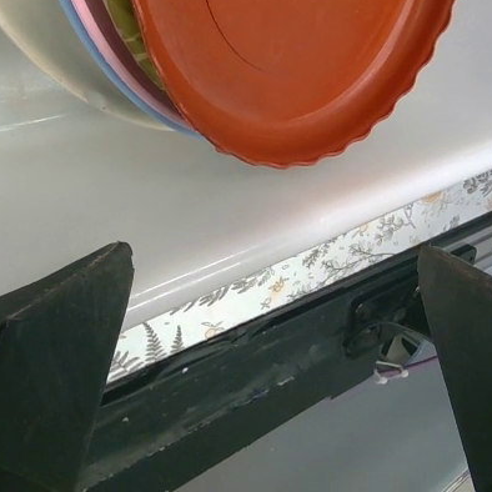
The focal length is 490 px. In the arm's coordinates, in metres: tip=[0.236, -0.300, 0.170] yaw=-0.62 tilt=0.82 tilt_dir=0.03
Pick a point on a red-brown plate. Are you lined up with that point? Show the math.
Red-brown plate: pixel (292, 10)
Where the gripper would land, going straight down: (168, 190)
Offset right in the image ≈ 0.053 m
Offset up in the image ≈ 0.066 m
Image right, in the arm's axes = (cos(yaw), sin(yaw)) = (cos(-0.62), sin(-0.62)) = (0.814, -0.581)
Image up, in the arm's axes = (-sin(yaw), cos(yaw)) = (0.581, 0.814)
Move = offset right × image right + offset up × image up = 0.053 × (0.814, -0.581) + 0.066 × (0.581, 0.814) = (0.081, 0.023) m
Target = tip + move = (0.236, -0.300) + (0.081, 0.023) = (0.317, -0.277) m
Length of the move = √(0.081² + 0.023²) = 0.084 m
Lined up (within 0.02 m)? 0.084 ≥ 0.02, so no
